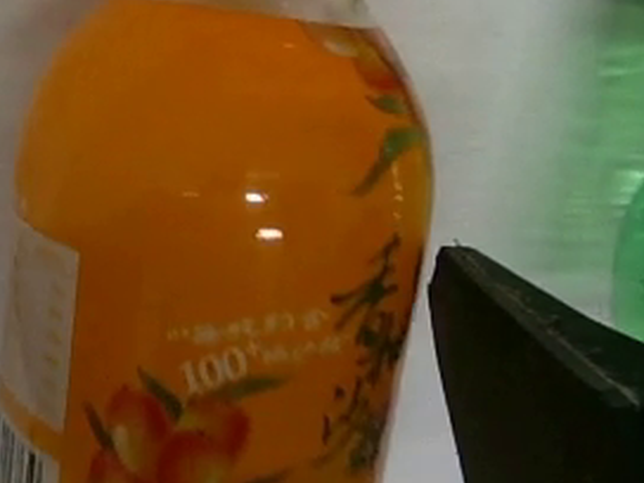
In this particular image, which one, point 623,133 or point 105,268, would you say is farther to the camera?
point 623,133

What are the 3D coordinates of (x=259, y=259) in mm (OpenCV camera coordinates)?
(-8, 2, 114)

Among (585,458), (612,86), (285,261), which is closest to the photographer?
(585,458)

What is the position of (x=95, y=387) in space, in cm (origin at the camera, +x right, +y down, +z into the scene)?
(-2.9, 1.9, 11.9)

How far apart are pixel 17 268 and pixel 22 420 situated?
0.02 meters

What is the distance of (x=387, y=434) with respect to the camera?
0.472 feet

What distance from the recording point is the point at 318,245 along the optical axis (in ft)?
0.38

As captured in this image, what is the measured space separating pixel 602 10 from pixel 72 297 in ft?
0.39

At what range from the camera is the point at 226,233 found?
0.369 ft

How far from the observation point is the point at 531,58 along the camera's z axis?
0.18 meters

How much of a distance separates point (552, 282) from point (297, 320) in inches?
4.41

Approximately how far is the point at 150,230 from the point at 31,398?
0.107ft

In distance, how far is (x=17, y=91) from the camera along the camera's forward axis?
0.16m

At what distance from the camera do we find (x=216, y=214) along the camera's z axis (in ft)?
0.37

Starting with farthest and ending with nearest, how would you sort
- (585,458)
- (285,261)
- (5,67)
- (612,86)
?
(612,86) > (5,67) > (285,261) > (585,458)

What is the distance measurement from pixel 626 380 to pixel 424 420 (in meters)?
0.14

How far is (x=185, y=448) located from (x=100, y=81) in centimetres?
4.8

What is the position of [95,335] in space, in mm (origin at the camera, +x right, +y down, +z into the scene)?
(-29, 12, 117)

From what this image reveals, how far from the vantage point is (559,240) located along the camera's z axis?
8.27 inches

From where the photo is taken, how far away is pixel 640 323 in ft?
0.57

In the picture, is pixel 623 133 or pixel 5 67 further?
pixel 623 133

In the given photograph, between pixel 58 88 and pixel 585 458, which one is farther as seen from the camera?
pixel 58 88

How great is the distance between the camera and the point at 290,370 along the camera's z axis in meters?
0.12
